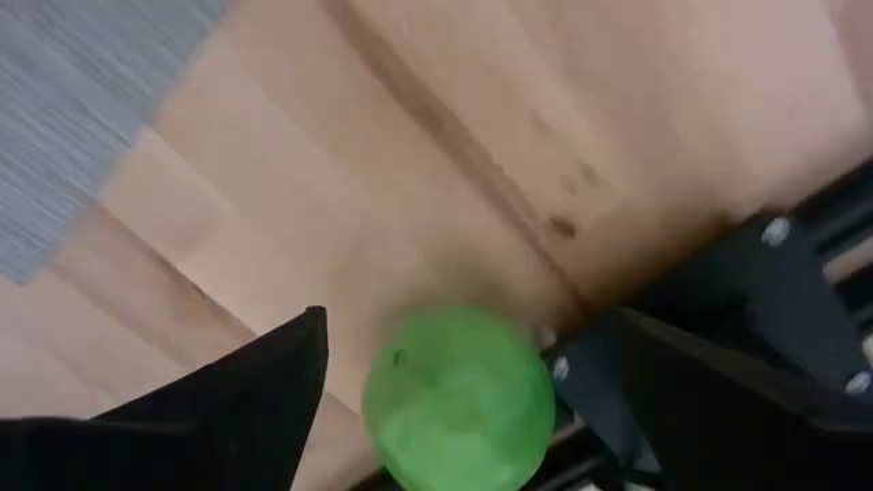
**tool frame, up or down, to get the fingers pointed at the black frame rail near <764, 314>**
Down

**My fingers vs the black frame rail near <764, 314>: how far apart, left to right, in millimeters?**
Right 137 millimeters

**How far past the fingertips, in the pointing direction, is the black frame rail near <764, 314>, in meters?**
0.078 meters

